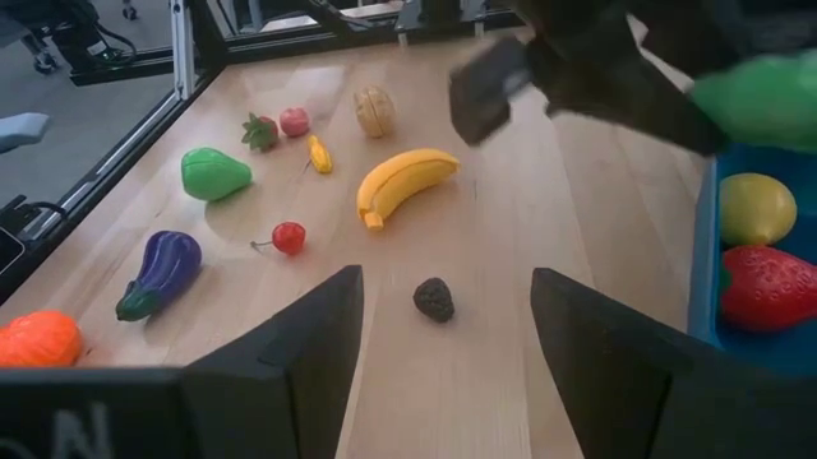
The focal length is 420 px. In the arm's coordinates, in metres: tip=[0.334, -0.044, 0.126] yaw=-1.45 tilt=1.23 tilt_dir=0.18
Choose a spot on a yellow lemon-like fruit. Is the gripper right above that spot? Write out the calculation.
Yellow lemon-like fruit: pixel (758, 208)
Where the gripper would land: below the picture
Error right in the picture ≈ 0.178 m
Error up in the picture ≈ 0.115 m
Picture right, in the arm's axes = (cos(yaw), sin(yaw)) = (cos(-1.45), sin(-1.45)) = (0.121, -0.993)
Picture up, in the arm's axes = (-sin(yaw), cos(yaw)) = (0.993, 0.121)
Move = error right × picture right + error up × picture up = 0.178 × (0.121, -0.993) + 0.115 × (0.993, 0.121) = (0.136, -0.163) m
Goal = tip + move = (0.334, -0.044) + (0.136, -0.163) = (0.470, -0.207) m
Length of the move = √(0.136² + (-0.163)²) = 0.212 m
Lined up (within 0.02 m)? 0.212 ≥ 0.02, so no
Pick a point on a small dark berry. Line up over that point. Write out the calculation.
Small dark berry: pixel (432, 293)
Where the gripper would land: below the picture
Error right in the picture ≈ -0.012 m
Error up in the picture ≈ 0.098 m
Picture right, in the arm's axes = (cos(yaw), sin(yaw)) = (cos(-1.45), sin(-1.45)) = (0.121, -0.993)
Picture up, in the arm's axes = (-sin(yaw), cos(yaw)) = (0.993, 0.121)
Move = error right × picture right + error up × picture up = -0.012 × (0.121, -0.993) + 0.098 × (0.993, 0.121) = (0.096, 0.024) m
Goal = tip + move = (0.334, -0.044) + (0.096, 0.024) = (0.430, -0.020) m
Length of the move = √(0.096² + 0.024²) = 0.099 m
Lined up already (within 0.02 m)? 0.099 ≥ 0.02, so no
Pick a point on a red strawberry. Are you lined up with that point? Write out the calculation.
Red strawberry: pixel (770, 295)
Where the gripper would land: below the picture
Error right in the picture ≈ 0.153 m
Error up in the picture ≈ 0.061 m
Picture right, in the arm's axes = (cos(yaw), sin(yaw)) = (cos(-1.45), sin(-1.45)) = (0.121, -0.993)
Picture up, in the arm's axes = (-sin(yaw), cos(yaw)) = (0.993, 0.121)
Move = error right × picture right + error up × picture up = 0.153 × (0.121, -0.993) + 0.061 × (0.993, 0.121) = (0.079, -0.145) m
Goal = tip + move = (0.334, -0.044) + (0.079, -0.145) = (0.413, -0.189) m
Length of the move = √(0.079² + (-0.145)²) = 0.165 m
Lined up (within 0.02 m)? 0.165 ≥ 0.02, so no
